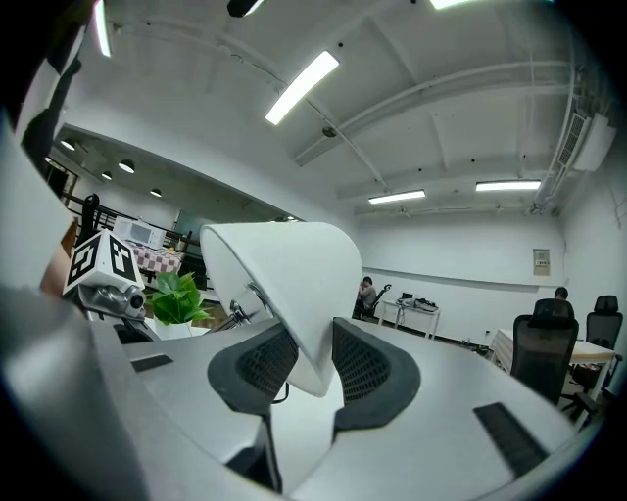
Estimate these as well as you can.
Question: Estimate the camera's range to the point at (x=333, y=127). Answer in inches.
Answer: 68.3 in

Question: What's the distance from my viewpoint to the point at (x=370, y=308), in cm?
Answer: 296.7 cm

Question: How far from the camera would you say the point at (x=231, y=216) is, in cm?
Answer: 657.1 cm

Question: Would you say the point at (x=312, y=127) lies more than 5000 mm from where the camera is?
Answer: no

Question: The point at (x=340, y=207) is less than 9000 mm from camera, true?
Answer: yes

